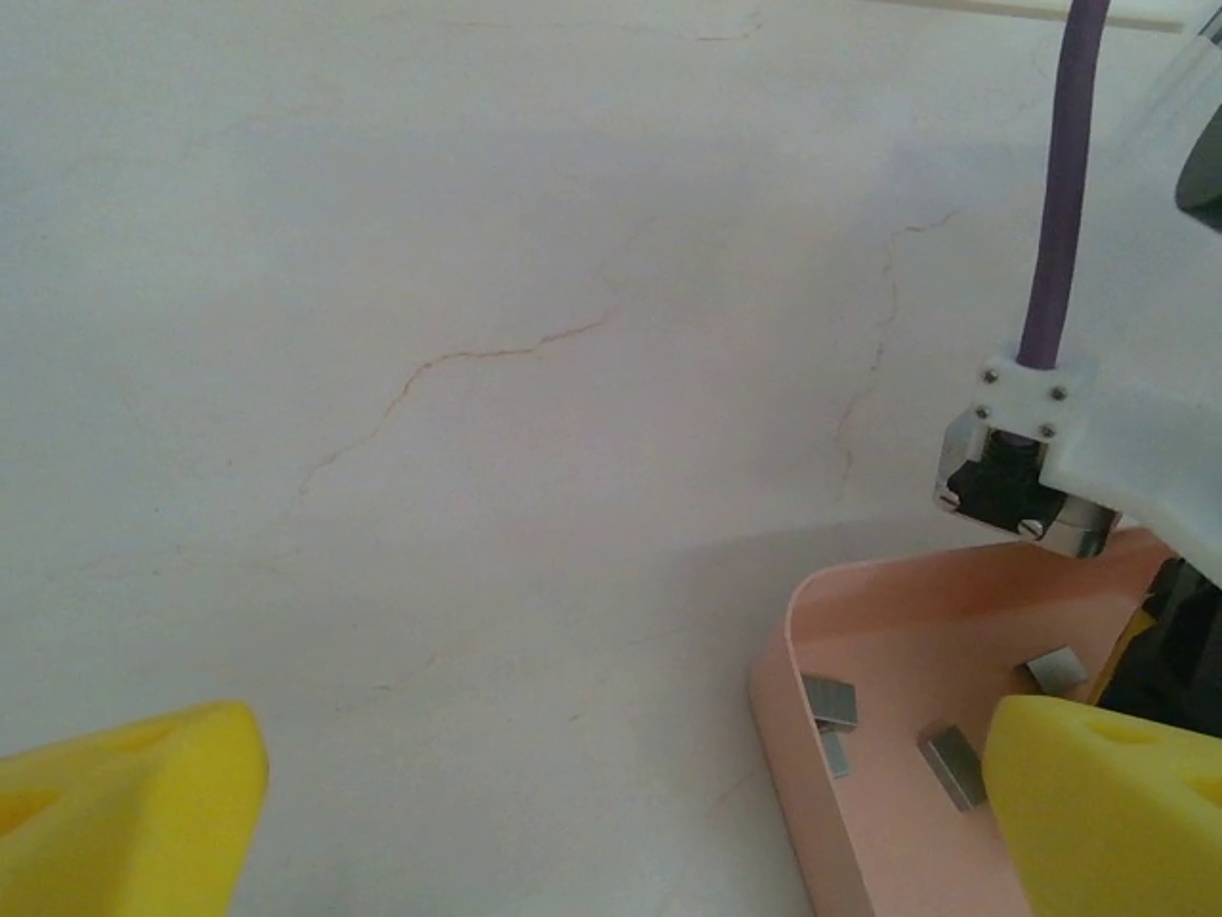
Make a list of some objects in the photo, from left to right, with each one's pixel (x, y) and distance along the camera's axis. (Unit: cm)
small metal block: [833, 703]; 21.8 cm
small metal block: [837, 757]; 21.0 cm
pink plastic bin: [938, 639]; 24.4 cm
small metal block: [949, 753]; 21.8 cm

